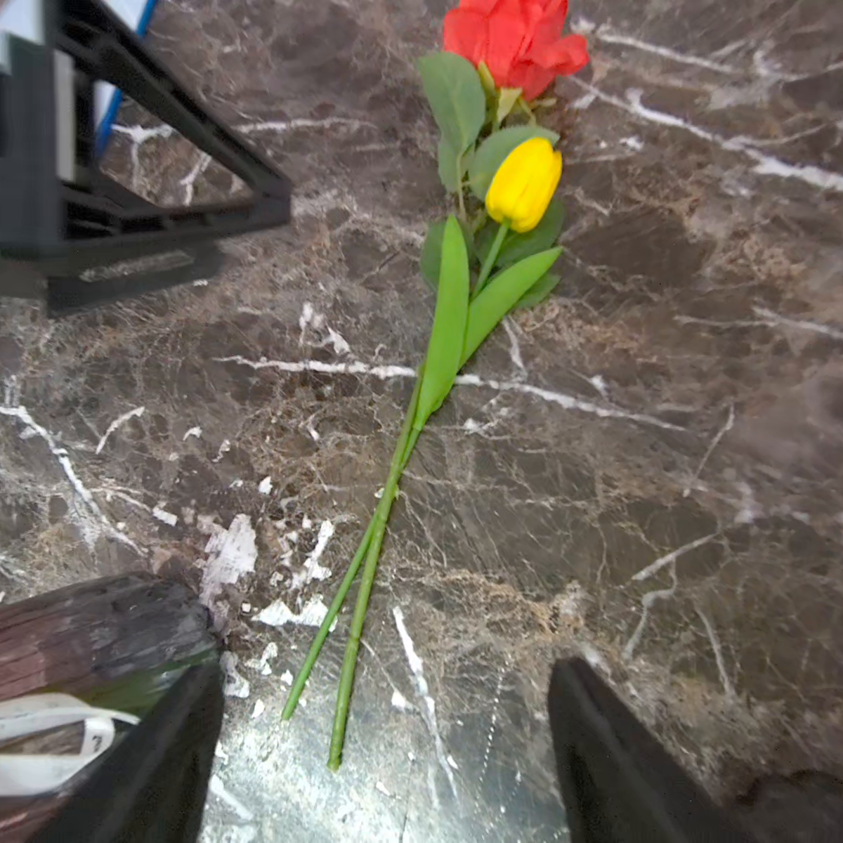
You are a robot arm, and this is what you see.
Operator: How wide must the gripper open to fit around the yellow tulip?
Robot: about 3 cm
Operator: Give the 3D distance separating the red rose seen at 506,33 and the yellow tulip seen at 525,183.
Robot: about 9 cm
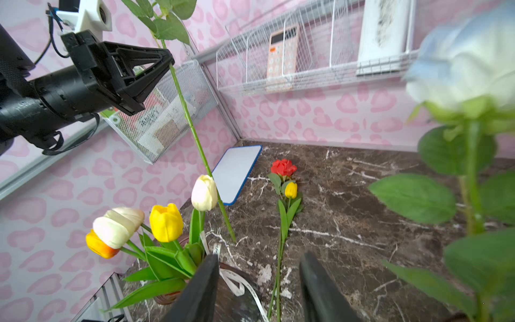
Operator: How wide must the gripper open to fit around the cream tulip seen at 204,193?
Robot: about 3 cm
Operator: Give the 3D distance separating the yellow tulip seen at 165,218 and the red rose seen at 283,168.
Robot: about 42 cm
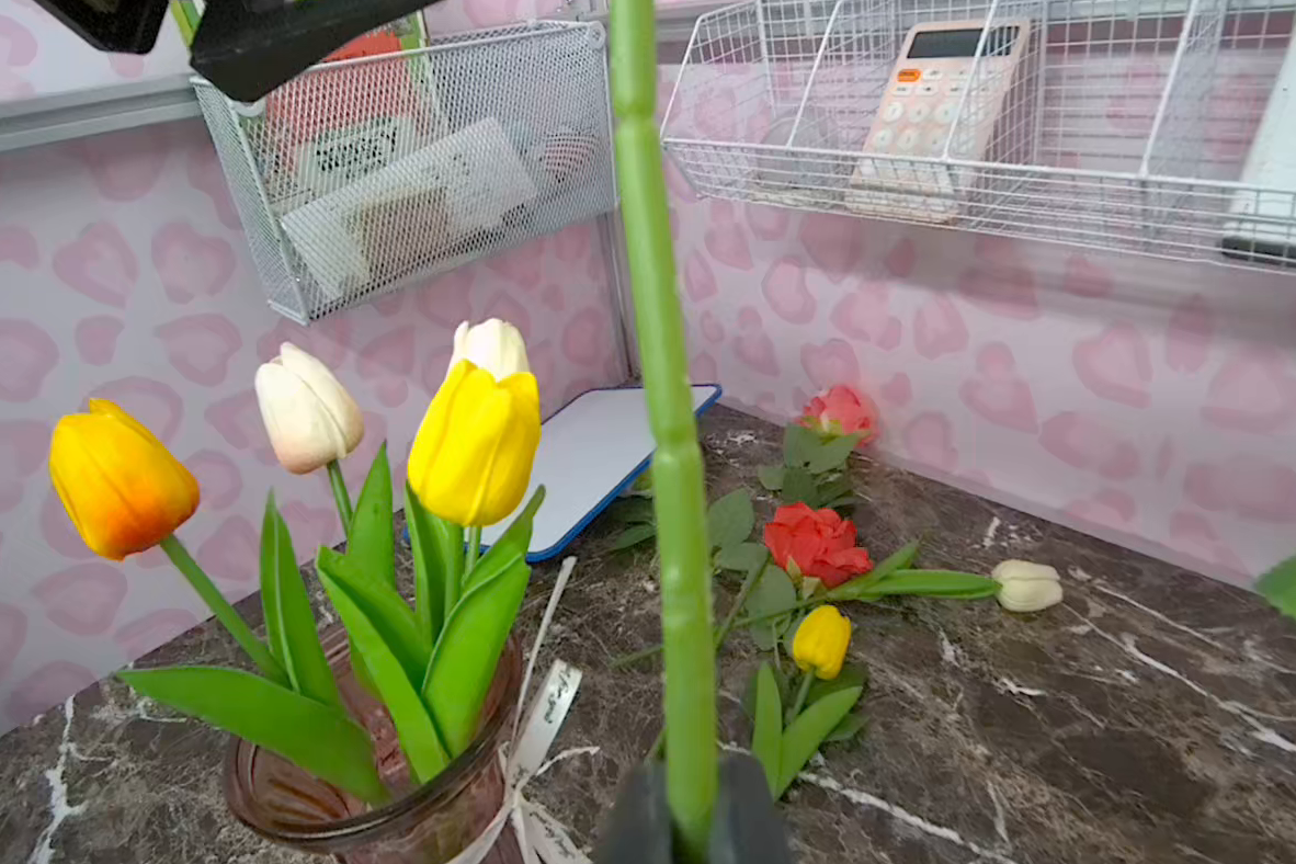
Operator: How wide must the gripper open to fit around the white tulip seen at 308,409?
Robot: about 4 cm
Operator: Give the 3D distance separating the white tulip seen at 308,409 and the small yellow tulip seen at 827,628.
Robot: about 36 cm
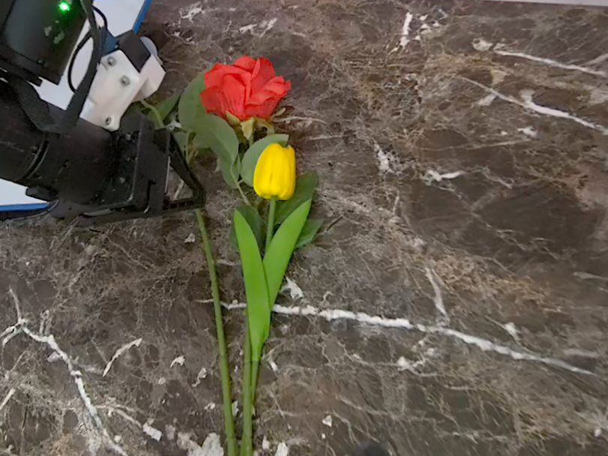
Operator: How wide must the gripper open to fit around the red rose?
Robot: about 6 cm
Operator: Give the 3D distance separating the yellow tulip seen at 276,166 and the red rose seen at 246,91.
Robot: about 8 cm
